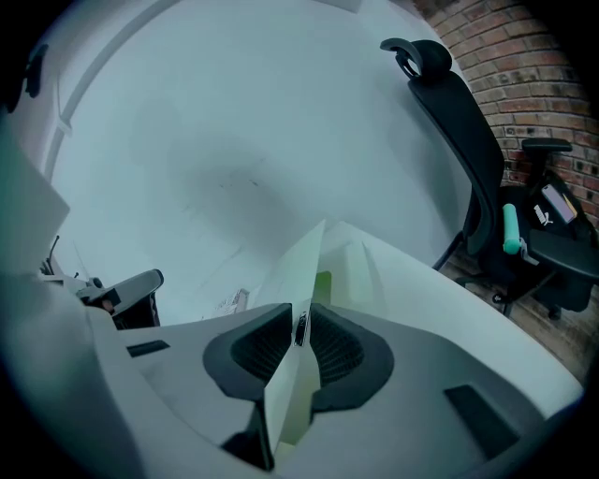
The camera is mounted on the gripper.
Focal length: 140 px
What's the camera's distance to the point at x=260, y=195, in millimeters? 384 mm
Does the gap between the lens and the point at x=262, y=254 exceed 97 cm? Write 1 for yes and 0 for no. 0
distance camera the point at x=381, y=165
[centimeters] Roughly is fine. 42 cm
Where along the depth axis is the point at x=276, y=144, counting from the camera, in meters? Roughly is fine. 0.35 m
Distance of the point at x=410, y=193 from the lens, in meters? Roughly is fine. 0.47 m
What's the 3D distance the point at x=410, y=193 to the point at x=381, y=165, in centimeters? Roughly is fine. 19 cm
